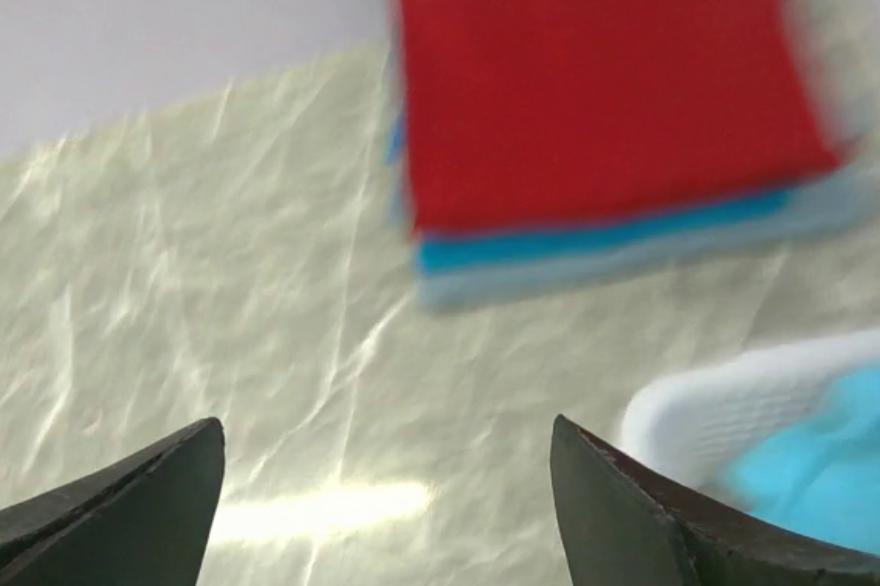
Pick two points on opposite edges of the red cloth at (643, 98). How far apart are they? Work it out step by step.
Physical span ~ 23.9 cm
Opposite edges: (406, 111), (806, 90)
Span in pixels = sqrt((806 - 406)**2 + (111 - 90)**2) = 401 px
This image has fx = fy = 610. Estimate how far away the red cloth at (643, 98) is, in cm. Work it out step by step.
Distance from the camera = focal length * physical span / span in pixels = 610 * 23.9 / 401 = 36.4 cm
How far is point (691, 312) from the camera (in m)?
0.386
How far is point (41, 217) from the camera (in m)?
0.560
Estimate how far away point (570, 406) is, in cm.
39.0
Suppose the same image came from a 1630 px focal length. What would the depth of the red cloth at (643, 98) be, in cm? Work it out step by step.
Distance from the camera = focal length * physical span / span in pixels = 1630 * 23.9 / 401 = 97.1 cm
